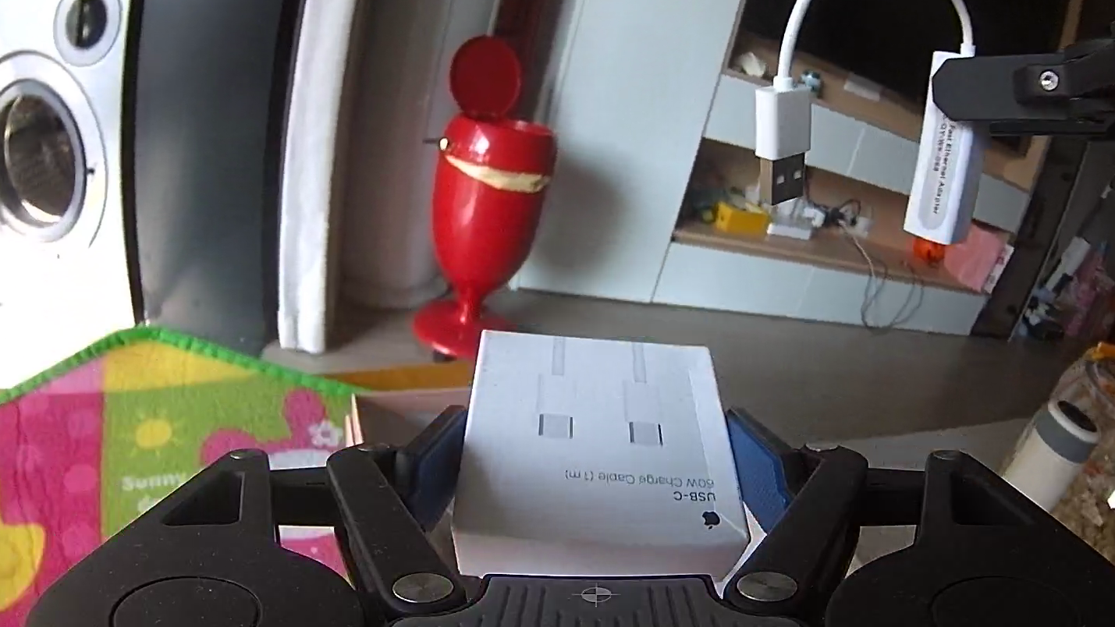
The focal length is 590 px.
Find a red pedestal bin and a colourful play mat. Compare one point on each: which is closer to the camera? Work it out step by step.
Red pedestal bin: pixel (484, 200), depth ≈ 114.5 cm
Colourful play mat: pixel (125, 465), depth ≈ 23.9 cm
Depths: 23.9 < 114.5
Closer to the camera: colourful play mat
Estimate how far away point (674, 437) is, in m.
0.126
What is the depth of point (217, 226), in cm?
102.3
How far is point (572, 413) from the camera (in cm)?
12.9
